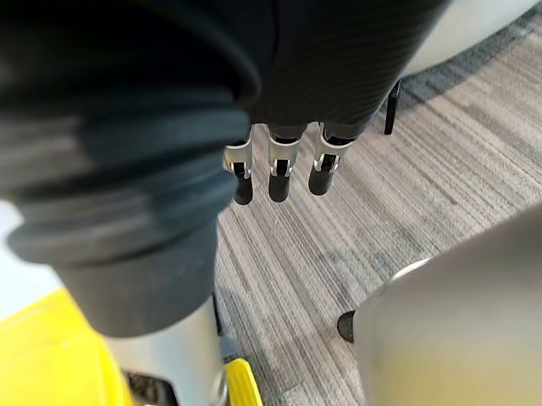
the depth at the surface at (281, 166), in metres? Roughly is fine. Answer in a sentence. The camera's distance to the surface at (281, 166) comes out to 0.16 m.
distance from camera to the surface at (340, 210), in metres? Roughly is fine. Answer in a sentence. From the viewpoint of this photo, the surface at (340, 210) is 0.63 m away.
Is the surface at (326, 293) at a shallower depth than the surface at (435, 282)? No
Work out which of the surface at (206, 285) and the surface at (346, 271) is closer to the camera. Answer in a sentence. In the depth comparison of the surface at (206, 285) and the surface at (346, 271), the closer one is the surface at (206, 285).
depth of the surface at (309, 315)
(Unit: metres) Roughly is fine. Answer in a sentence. The surface at (309, 315) appears at a camera distance of 0.56 m.
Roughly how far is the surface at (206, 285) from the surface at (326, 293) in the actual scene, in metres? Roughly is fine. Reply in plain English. Straight-line distance, the surface at (206, 285) to the surface at (326, 293): 0.55 m.
